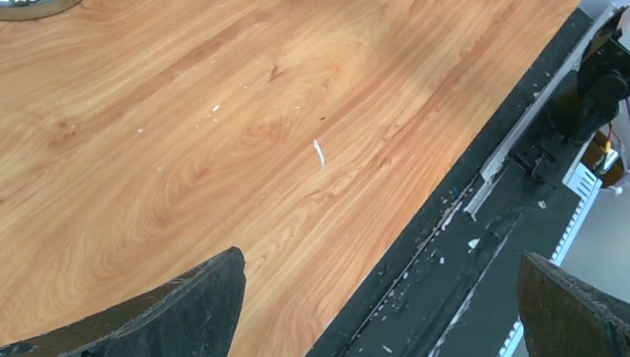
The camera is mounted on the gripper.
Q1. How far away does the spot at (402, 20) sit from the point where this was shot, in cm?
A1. about 58.8 centimetres

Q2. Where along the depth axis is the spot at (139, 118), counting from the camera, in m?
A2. about 0.451 metres

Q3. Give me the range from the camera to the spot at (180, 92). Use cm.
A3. about 47.3 centimetres

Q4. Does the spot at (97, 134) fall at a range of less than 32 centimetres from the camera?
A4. no

